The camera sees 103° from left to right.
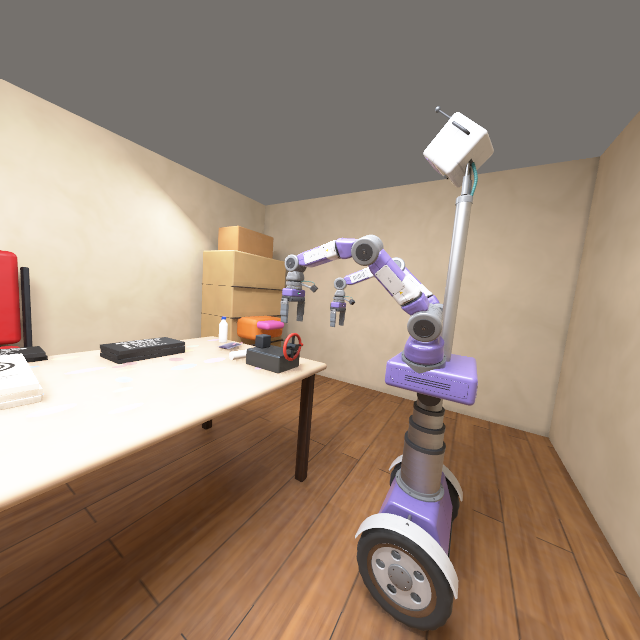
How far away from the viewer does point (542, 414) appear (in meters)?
2.343

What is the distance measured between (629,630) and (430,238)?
2.739 m

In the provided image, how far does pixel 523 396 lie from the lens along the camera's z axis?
2408 millimetres

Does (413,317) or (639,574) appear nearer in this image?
(413,317)

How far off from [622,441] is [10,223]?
4088 millimetres

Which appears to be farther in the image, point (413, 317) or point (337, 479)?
point (337, 479)

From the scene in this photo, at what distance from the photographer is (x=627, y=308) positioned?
4.654ft

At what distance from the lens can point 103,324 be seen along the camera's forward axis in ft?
7.827

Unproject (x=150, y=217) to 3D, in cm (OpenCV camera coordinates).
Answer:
(-175.6, -106.2, 261.2)

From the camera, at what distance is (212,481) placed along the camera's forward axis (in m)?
1.498

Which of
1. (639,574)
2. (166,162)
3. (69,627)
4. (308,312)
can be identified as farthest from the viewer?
(308,312)

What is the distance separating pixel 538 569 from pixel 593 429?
38.16 inches

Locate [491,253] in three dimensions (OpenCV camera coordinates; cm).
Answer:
(168.7, -65.4, 248.1)

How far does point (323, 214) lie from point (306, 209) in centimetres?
30.3

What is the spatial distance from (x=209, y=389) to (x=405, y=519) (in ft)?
2.920

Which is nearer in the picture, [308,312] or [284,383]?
[284,383]

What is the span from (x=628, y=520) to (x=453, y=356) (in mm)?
1163

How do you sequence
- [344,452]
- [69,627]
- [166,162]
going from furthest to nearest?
[166,162] > [344,452] > [69,627]

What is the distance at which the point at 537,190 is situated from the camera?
7.481ft

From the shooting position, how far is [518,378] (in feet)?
7.943

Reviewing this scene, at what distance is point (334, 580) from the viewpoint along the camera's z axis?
1030 millimetres

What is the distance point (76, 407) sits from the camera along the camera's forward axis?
80.0cm

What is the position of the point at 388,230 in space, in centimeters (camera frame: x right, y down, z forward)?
(81.1, -106.0, 298.6)
